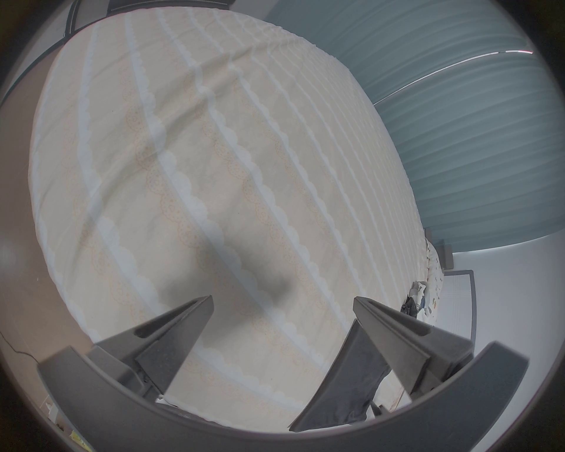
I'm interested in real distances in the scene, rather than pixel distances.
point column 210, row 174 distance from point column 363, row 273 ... 0.308 m
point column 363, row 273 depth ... 0.277 m
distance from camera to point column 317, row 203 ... 0.224 m
